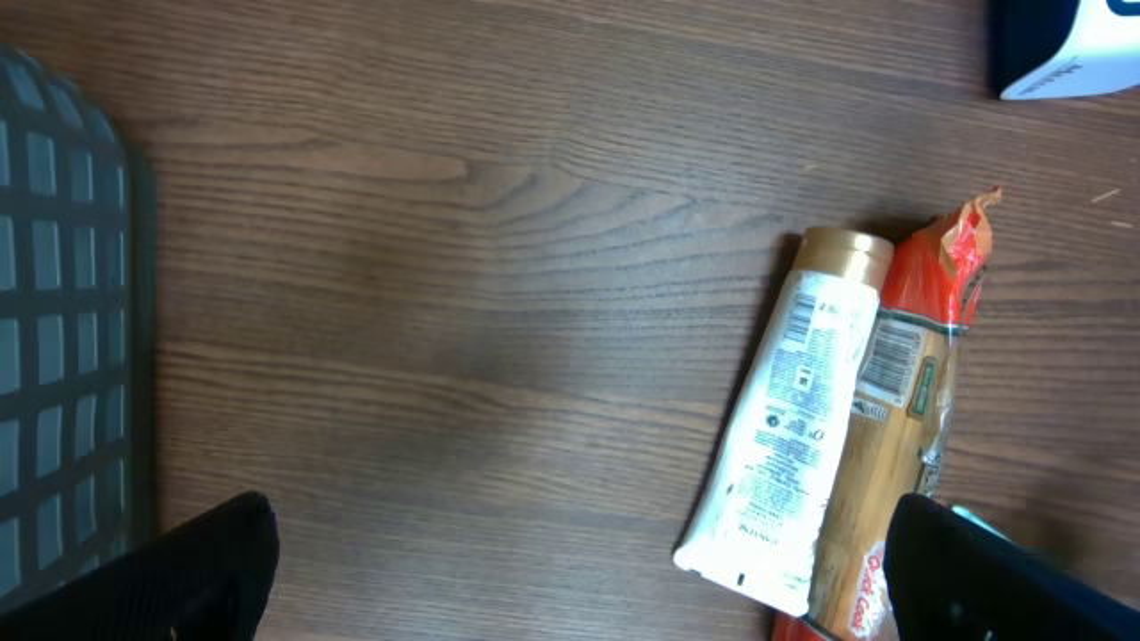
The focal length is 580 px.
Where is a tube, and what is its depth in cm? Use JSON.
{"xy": [745, 549], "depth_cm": 32.9}
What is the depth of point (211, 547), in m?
0.079
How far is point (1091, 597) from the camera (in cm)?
6.1
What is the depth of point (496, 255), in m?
0.330
